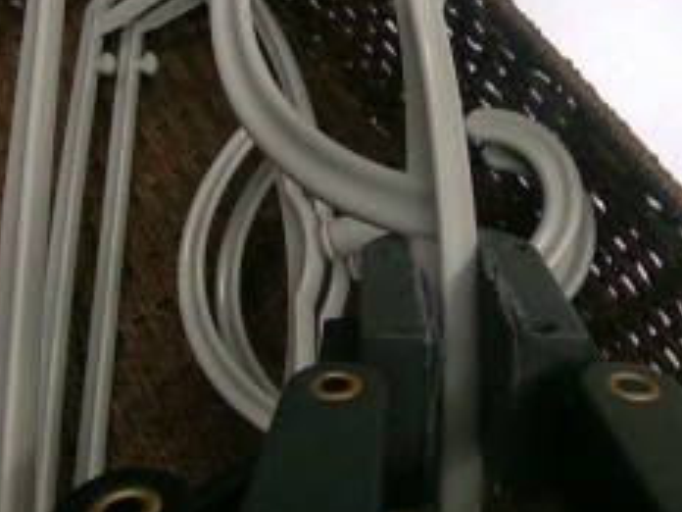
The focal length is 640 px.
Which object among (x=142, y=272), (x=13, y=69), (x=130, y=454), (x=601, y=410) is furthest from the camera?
(x=13, y=69)

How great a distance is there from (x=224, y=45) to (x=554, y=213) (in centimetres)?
11.7

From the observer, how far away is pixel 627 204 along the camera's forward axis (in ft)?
0.594

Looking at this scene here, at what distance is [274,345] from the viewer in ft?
0.857

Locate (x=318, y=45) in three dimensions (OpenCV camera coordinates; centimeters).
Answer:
(-1.0, -10.1, 30.7)

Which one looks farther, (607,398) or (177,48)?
(177,48)

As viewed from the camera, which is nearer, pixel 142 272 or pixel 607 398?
pixel 607 398

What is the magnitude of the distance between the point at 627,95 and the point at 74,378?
0.303 m

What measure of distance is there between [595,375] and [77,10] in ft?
1.069

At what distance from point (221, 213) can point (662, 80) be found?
252mm

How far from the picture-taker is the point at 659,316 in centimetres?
19.1

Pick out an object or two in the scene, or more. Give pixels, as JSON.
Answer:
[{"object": "white hanger", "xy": [433, 113]}]

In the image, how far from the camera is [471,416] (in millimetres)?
89

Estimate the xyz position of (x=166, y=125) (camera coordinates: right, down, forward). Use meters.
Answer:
(-0.080, -0.060, 0.299)

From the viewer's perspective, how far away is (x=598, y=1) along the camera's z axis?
1.185 feet

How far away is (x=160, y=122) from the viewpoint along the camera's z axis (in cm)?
29.9

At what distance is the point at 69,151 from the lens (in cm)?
28.4

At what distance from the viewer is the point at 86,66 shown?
0.300 meters
